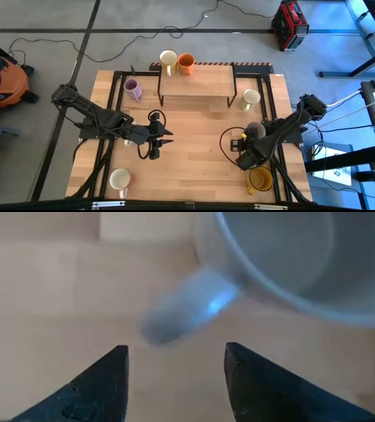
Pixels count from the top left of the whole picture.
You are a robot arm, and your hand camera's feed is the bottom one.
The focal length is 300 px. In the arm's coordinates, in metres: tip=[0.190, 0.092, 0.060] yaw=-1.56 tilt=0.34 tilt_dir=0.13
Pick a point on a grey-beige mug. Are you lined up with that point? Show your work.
Grey-beige mug: at (317, 227)
Going straight down, the gripper lands at: (172, 335)
Offset right in the image ≈ 0.088 m
Offset up in the image ≈ 0.065 m
Image right, in the arm's axes = (cos(yaw), sin(yaw)) = (cos(-1.56), sin(-1.56)) = (0.011, -1.000)
Image up, in the arm's axes = (-sin(yaw), cos(yaw)) = (1.000, 0.011)
Move = offset right × image right + offset up × image up = 0.088 × (0.011, -1.000) + 0.065 × (1.000, 0.011) = (0.066, -0.087) m
Goal = tip + move = (0.190, 0.092) + (0.066, -0.087) = (0.256, 0.005) m
Length of the move = √(0.066² + (-0.087)²) = 0.109 m
Lined up (within 0.02 m)? 0.109 ≥ 0.02, so no
